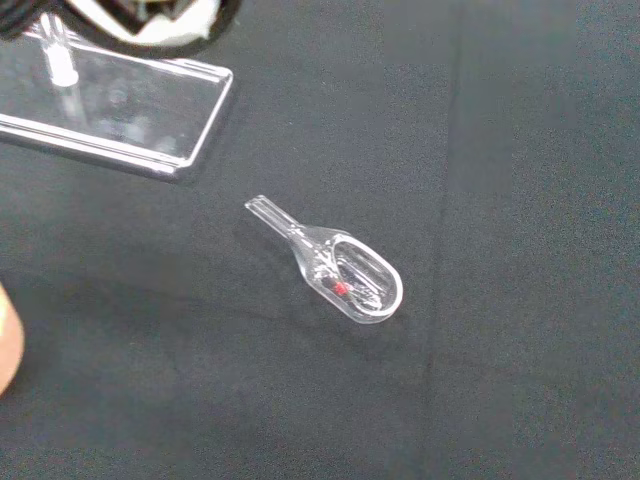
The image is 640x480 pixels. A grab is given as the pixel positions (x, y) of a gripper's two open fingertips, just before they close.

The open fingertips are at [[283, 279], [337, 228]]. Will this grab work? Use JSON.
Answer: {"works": true}

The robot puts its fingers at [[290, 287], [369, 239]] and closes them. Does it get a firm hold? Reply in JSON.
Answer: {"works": true}

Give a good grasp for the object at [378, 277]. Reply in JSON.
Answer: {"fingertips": [[286, 289], [365, 234]]}

